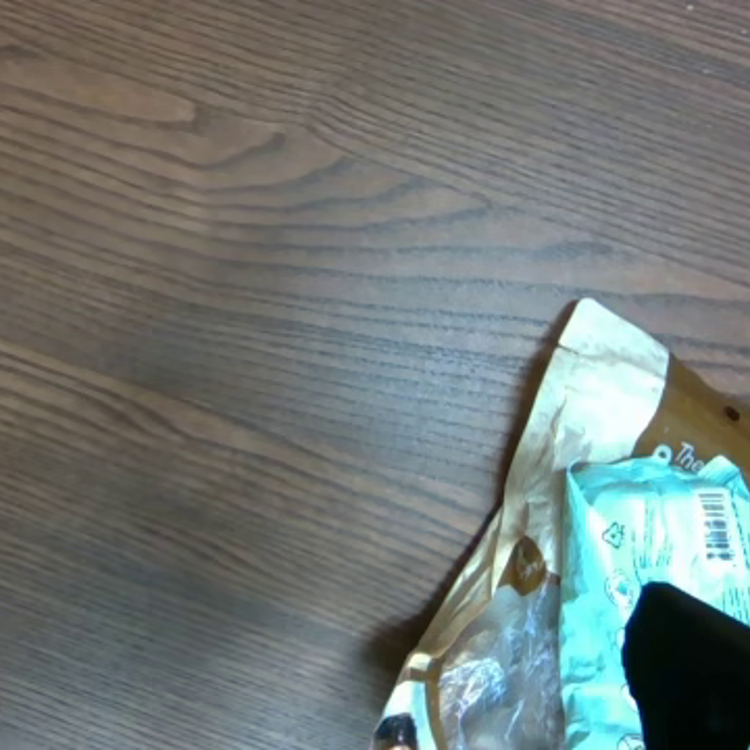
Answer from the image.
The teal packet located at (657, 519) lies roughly 195mm from the fingertips.
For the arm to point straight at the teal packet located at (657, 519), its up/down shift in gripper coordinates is 78mm down.
